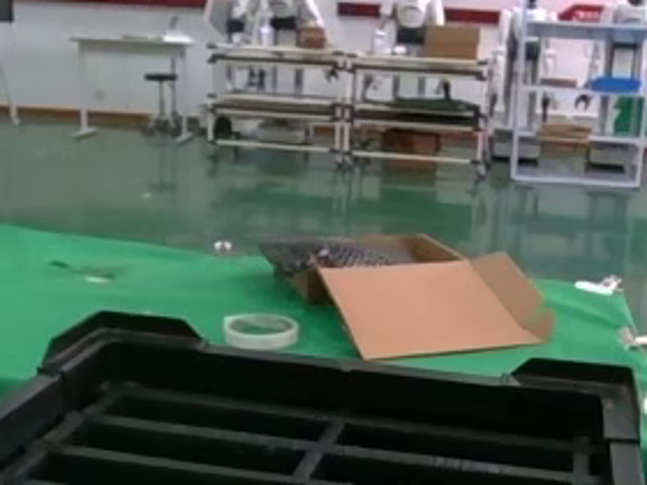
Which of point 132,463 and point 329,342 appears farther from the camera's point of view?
point 329,342

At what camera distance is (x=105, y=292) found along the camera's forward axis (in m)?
1.066

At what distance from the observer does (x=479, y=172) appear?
5.943m

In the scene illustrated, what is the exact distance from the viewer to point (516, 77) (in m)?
5.798

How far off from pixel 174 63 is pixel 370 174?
69.16 inches

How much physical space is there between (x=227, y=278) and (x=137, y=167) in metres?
4.748

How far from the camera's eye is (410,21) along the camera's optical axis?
600.9 centimetres

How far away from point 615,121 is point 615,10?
0.771m

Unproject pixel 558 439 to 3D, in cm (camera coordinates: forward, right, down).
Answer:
(50.1, 13.4, 11.2)

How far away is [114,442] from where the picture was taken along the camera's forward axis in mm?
495

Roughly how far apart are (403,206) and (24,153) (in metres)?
2.548

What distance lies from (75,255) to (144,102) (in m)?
5.783

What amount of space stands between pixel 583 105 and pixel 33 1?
13.140 ft

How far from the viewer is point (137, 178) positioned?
5433 mm

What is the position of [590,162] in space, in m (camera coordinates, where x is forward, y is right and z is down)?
(5.903, 1.760, -0.522)

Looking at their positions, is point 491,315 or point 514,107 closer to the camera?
point 491,315

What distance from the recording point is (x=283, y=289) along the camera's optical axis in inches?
44.34

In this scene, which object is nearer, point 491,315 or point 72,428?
point 72,428

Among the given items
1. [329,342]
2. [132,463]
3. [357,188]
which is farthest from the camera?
[357,188]

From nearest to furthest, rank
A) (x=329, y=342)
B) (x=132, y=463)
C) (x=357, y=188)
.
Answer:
(x=132, y=463) → (x=329, y=342) → (x=357, y=188)

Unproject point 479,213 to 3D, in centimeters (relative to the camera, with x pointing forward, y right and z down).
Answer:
(499.7, 86.7, -15.6)

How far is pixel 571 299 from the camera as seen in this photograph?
114.6cm

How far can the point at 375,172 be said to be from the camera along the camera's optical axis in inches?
235.04
